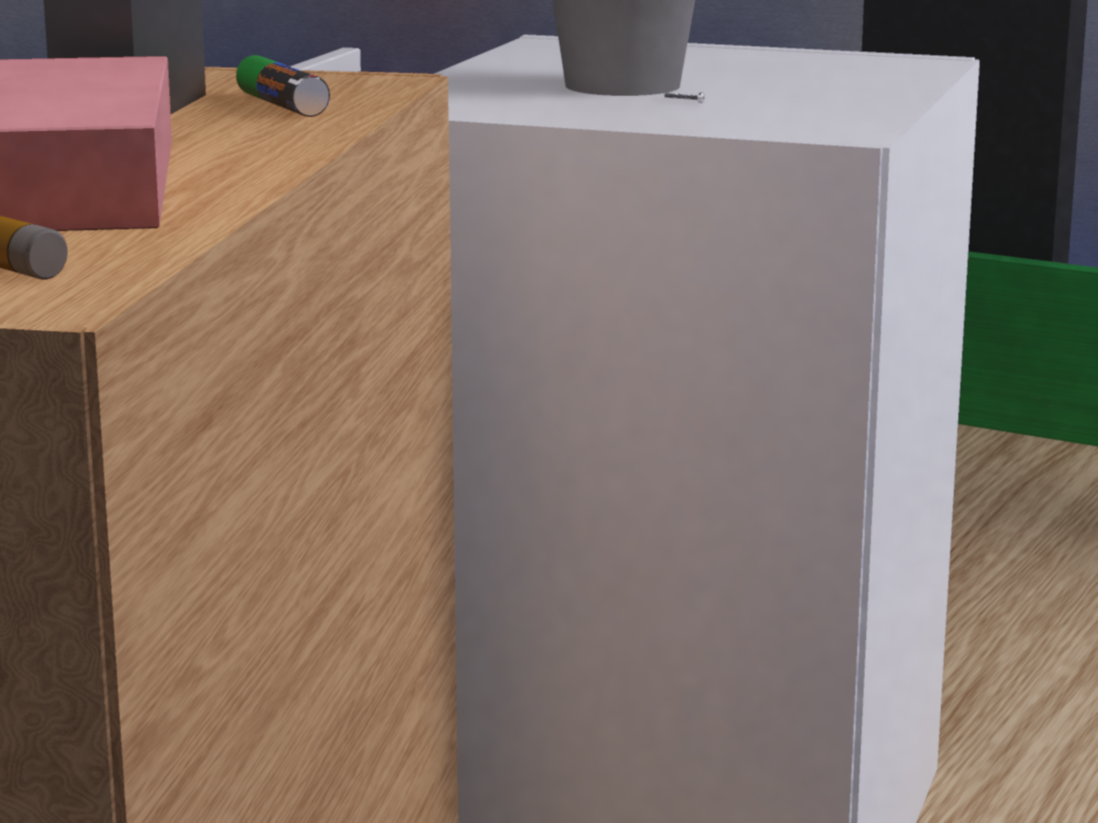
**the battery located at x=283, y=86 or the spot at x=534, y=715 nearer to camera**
The battery located at x=283, y=86.

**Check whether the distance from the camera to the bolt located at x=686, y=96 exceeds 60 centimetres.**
Yes.

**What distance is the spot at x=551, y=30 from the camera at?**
Around 450.7 centimetres.

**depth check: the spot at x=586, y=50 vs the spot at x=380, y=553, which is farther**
The spot at x=586, y=50.

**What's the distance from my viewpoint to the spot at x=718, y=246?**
Around 111.5 centimetres.

